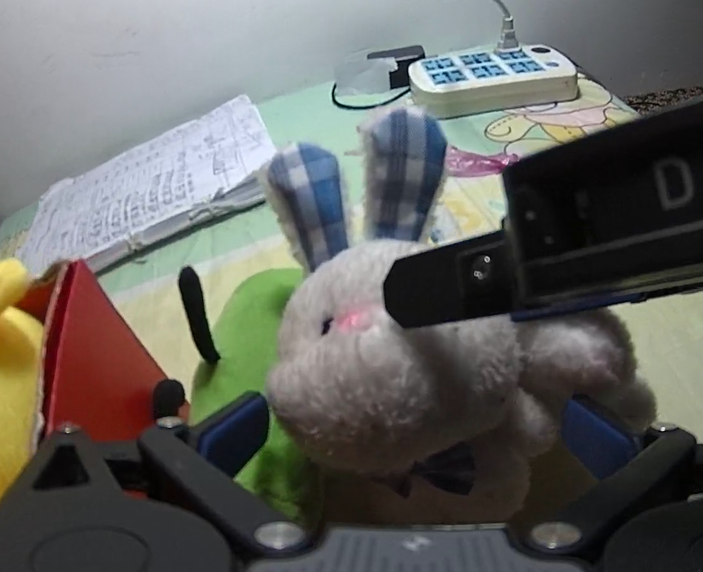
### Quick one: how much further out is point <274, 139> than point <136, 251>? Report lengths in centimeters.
Around 8.3 cm deeper.

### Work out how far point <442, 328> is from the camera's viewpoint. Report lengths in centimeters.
I'd say 12.3 cm.

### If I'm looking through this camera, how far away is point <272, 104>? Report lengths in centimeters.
I'd estimate 51.9 cm.

